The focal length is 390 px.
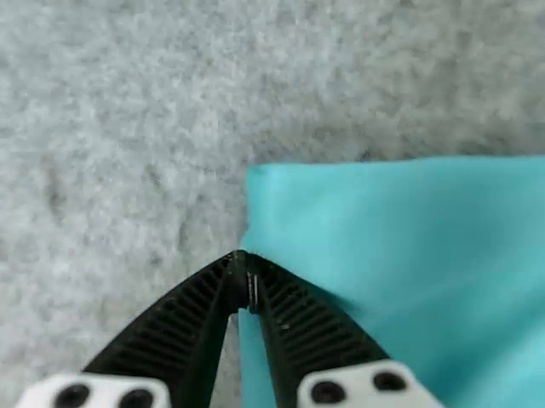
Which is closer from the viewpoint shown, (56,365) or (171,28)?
(171,28)

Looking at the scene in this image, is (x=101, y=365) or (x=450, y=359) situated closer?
(x=101, y=365)

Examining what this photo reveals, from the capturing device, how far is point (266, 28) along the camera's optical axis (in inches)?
4.34

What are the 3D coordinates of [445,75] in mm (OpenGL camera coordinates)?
(56, 38, -119)

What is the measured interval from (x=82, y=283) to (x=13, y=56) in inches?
2.84

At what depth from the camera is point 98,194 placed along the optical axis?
12.1 centimetres

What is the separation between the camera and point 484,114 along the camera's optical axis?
12.3cm

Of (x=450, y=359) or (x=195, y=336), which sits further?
(x=450, y=359)

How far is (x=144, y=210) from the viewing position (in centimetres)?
12.4

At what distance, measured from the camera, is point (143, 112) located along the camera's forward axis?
11.5 centimetres

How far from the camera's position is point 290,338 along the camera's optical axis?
90 millimetres

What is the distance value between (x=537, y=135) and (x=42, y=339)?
18.1cm

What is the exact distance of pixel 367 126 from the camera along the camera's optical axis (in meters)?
0.121

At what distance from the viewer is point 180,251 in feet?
0.424

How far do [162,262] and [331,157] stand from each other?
0.216 feet

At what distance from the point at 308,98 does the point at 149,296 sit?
8.4 centimetres

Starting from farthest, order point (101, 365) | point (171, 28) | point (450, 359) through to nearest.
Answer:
point (450, 359)
point (171, 28)
point (101, 365)

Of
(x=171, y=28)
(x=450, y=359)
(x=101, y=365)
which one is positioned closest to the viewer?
(x=101, y=365)

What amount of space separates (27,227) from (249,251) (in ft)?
0.232

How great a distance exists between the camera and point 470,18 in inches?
4.48

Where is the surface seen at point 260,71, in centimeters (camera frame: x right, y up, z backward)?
(0.0, 3.7, -11.3)

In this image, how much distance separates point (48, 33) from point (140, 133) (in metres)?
0.035

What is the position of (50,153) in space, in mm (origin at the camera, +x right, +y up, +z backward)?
(-63, 14, -116)
